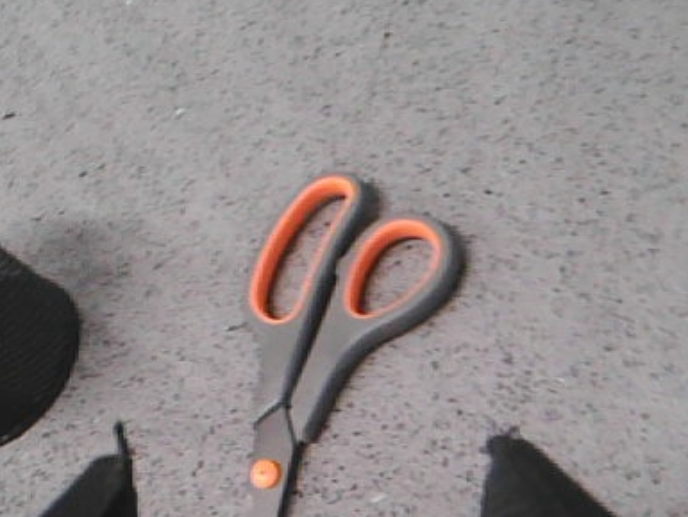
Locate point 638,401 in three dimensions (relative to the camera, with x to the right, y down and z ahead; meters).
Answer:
(0.090, 0.044, 0.272)

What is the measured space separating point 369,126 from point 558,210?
9.2 cm

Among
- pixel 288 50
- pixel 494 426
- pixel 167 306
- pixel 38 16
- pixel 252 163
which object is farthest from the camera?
pixel 38 16

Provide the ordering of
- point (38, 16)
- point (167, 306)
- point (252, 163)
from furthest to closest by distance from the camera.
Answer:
1. point (38, 16)
2. point (252, 163)
3. point (167, 306)

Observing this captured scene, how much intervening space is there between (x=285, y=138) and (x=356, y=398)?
0.129 metres

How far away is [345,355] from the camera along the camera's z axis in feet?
0.996

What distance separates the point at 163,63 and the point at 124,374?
169 millimetres

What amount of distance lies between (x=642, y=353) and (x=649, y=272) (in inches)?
1.15

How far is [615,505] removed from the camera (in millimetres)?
259

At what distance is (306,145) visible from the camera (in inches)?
14.69

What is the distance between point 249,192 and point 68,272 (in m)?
0.088

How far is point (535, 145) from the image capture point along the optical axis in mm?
334

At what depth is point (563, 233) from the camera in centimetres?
31.1

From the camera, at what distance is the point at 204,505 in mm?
302

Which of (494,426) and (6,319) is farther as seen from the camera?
(6,319)

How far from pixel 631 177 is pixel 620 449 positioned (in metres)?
0.099

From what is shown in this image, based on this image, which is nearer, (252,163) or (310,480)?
(310,480)

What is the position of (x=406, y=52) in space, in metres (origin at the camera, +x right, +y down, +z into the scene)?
(0.027, -0.089, 0.381)

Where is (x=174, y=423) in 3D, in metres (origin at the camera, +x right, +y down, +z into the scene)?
(-0.063, 0.061, 0.324)

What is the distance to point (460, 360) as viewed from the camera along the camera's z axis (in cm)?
29.9

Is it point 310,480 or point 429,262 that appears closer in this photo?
point 310,480

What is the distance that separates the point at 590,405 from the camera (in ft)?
0.907

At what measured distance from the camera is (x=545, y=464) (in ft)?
0.347
